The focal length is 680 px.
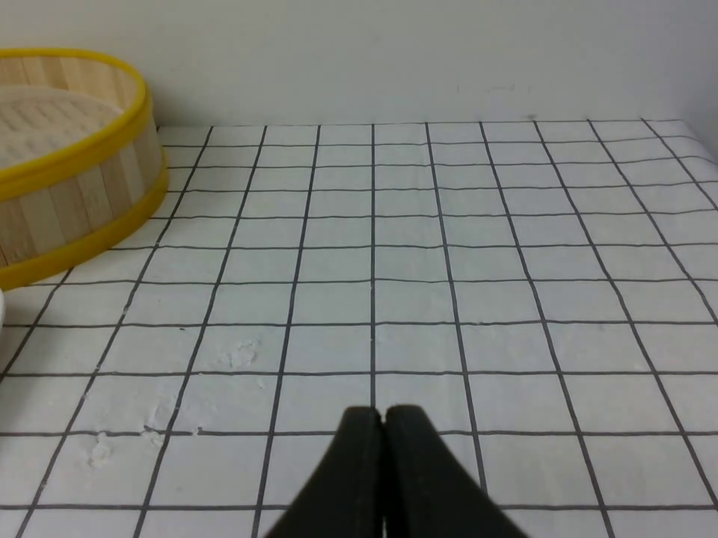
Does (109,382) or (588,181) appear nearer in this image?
(109,382)

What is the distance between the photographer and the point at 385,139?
2.010 feet

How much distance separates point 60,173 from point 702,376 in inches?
14.45

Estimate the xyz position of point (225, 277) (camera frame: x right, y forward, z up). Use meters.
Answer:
(-0.086, 0.437, -0.006)

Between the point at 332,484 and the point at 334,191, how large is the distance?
0.456m

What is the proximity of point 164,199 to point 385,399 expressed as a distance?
0.273 meters

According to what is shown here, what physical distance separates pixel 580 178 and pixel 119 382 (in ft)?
1.223

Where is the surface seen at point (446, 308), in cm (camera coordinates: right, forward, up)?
(5.2, 40.2, -2.4)

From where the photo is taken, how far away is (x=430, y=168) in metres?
0.561

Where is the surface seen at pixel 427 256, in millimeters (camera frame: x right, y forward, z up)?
(46, 451, 8)

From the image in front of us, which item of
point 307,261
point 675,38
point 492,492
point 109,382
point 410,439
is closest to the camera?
point 410,439

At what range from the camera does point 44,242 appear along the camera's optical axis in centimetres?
41.2

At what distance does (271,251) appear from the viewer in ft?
1.520

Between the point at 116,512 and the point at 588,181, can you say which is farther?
the point at 588,181

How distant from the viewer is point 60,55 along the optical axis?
1.828ft

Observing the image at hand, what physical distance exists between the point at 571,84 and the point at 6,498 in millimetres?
547

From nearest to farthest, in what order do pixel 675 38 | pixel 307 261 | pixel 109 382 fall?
pixel 109 382 < pixel 307 261 < pixel 675 38

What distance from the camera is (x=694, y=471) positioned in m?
0.296

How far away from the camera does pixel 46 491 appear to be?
11.77 inches

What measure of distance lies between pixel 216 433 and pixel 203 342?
0.070 meters

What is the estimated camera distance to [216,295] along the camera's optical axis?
0.419m

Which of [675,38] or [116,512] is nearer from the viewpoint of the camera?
[116,512]

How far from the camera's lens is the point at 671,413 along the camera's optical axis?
0.324 m
